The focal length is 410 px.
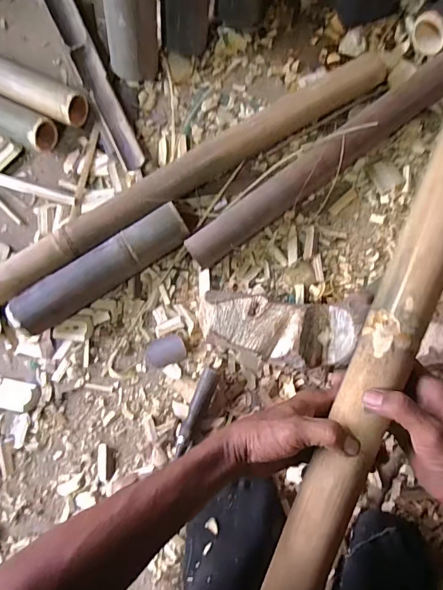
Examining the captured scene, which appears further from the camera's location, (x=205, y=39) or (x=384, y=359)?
(x=205, y=39)

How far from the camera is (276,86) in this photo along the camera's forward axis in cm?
65.7

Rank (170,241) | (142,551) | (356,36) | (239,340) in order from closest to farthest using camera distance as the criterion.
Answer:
(142,551) < (239,340) < (170,241) < (356,36)

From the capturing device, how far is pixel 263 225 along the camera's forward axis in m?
0.58

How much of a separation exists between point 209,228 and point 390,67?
0.38 metres

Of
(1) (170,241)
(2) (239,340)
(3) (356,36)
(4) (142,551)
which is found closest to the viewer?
(4) (142,551)

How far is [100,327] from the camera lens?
59.4 centimetres

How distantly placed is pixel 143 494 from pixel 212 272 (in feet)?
1.09

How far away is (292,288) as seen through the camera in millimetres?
575

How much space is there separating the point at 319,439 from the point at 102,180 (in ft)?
1.67

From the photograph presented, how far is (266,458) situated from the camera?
36.4 cm

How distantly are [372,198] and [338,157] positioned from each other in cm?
8.3

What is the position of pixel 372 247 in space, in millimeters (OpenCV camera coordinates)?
(220, -68, 581)

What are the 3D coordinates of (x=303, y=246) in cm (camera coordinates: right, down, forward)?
(12.0, -6.8, 58.7)

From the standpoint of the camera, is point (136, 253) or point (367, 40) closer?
point (136, 253)

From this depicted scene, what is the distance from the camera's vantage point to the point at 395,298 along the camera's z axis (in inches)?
14.41

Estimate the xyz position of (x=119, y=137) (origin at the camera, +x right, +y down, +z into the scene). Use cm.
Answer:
(-15.1, -23.4, 64.6)

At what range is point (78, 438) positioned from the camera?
572 mm

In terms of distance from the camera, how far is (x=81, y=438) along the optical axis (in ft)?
1.88

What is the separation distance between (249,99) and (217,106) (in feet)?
0.17

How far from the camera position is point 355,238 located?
1.935 ft

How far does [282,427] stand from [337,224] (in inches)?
13.64

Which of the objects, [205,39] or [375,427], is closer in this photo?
[375,427]
